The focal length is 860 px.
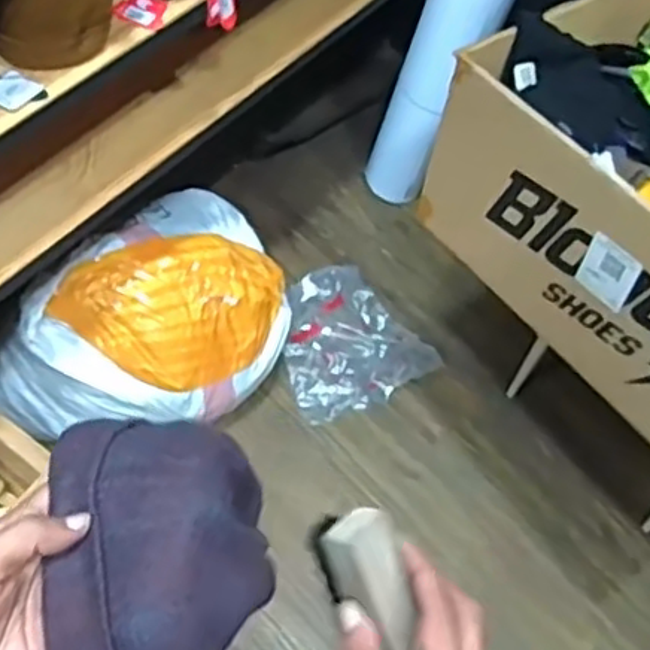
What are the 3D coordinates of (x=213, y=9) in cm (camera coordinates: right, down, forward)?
(-14.8, -42.1, 113.1)

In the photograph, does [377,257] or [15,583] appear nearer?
[15,583]

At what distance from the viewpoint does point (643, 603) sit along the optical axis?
1605mm

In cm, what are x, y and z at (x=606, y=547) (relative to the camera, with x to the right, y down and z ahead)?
(52.3, 41.6, 166.1)

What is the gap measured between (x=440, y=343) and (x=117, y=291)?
0.701 m

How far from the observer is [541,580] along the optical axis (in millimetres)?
1622

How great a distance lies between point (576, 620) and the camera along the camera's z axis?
61.97 inches

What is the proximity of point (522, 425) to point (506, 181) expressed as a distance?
0.664 metres

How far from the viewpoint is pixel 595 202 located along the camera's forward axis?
45.73 inches

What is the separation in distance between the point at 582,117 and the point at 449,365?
2.196ft

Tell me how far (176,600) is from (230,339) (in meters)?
1.108

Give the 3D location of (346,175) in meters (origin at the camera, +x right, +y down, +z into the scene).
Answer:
(0.053, -0.375, 2.147)

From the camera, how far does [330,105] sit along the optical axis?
2.137m

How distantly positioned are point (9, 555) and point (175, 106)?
99.1 cm

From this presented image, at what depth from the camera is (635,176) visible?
1.230m

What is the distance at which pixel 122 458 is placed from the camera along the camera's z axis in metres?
0.471

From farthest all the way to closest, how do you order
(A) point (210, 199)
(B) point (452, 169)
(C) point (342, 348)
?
(C) point (342, 348) → (A) point (210, 199) → (B) point (452, 169)

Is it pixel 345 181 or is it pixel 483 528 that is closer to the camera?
pixel 483 528

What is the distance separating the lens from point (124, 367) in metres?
1.443

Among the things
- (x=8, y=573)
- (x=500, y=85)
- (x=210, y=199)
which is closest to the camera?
(x=8, y=573)

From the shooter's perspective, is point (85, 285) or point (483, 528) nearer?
point (85, 285)

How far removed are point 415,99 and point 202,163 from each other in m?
0.492

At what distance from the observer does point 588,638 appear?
61.05 inches
